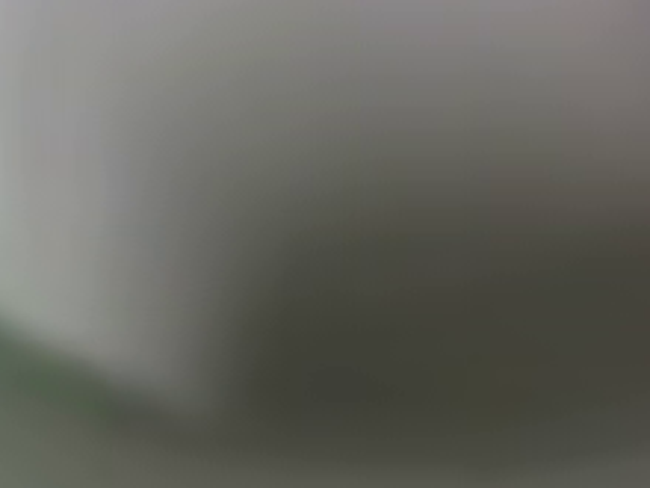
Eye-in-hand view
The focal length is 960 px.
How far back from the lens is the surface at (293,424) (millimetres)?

About 109 millimetres.

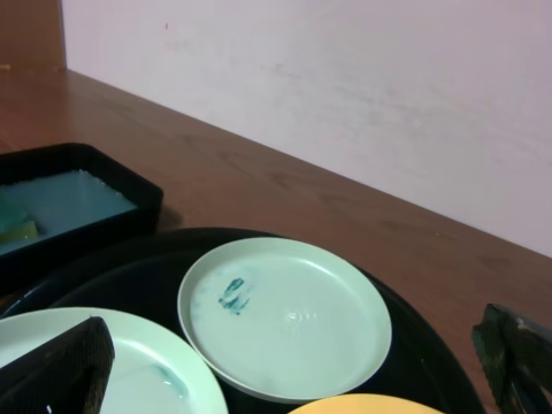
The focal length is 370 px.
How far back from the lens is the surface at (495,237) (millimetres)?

About 555 millimetres.

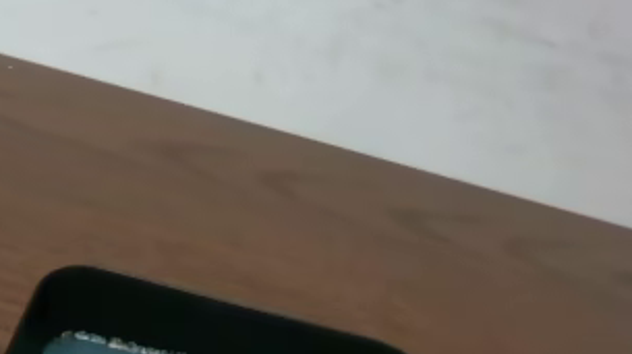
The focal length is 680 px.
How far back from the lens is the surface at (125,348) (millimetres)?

About 311 millimetres.

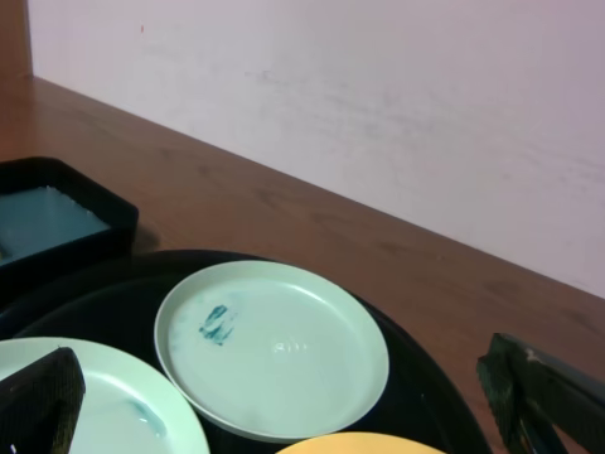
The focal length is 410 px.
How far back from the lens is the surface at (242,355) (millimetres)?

About 322 millimetres.

